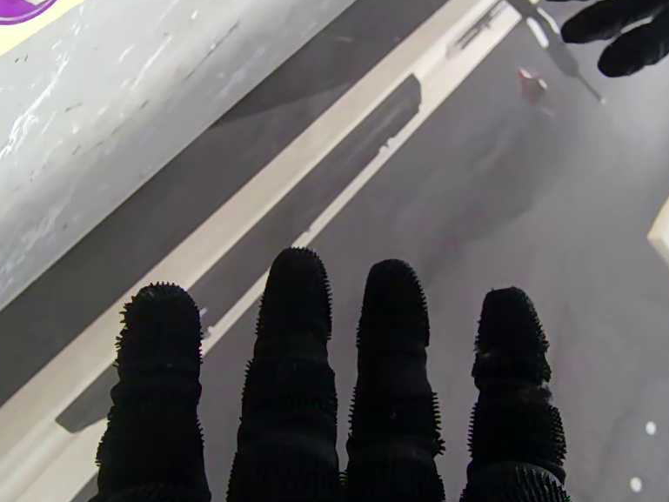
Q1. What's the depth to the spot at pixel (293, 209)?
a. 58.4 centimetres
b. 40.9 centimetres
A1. a

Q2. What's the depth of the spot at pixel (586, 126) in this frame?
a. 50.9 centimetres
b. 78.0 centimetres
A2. b

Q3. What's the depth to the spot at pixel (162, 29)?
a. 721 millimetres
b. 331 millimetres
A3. b

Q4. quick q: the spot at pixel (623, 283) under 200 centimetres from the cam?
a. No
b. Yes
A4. b

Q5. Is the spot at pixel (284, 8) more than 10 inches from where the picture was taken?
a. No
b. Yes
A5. b

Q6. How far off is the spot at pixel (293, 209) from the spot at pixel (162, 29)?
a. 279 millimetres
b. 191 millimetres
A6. a

